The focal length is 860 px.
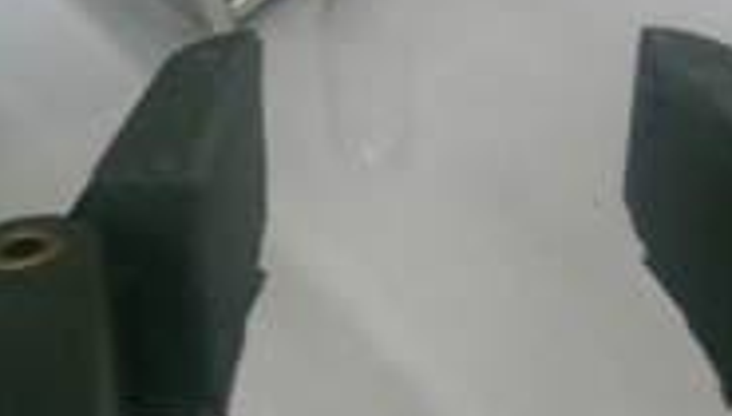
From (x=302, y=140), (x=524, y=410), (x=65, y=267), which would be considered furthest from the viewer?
(x=302, y=140)

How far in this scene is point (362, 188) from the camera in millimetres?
219

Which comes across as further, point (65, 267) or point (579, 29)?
point (579, 29)

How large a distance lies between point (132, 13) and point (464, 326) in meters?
0.145

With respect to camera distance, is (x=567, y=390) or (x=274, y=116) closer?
(x=567, y=390)

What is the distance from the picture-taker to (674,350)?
0.612 feet

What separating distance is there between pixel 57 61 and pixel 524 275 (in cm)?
15.3

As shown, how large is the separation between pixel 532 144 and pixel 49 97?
0.456 feet

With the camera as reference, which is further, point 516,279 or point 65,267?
point 516,279

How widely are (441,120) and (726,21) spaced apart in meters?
0.085

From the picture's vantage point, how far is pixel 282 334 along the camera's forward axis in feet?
0.661

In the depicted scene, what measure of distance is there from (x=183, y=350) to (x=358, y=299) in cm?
12.2

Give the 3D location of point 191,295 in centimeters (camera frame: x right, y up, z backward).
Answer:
(-1.6, -0.8, -8.1)

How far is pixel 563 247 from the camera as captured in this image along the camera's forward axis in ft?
0.665

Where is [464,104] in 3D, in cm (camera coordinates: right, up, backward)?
(2.7, 2.8, -22.8)

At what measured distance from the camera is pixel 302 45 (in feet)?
0.813

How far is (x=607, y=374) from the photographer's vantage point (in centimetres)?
18.6

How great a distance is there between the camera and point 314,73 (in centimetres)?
24.1

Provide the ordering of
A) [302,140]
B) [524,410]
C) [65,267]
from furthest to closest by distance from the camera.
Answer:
[302,140], [524,410], [65,267]

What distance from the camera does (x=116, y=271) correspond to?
3.14 inches

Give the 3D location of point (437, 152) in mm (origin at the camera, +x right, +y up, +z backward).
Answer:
(18, 15, -221)

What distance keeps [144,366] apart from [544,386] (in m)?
0.121

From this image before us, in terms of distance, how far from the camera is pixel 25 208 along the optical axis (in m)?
0.230
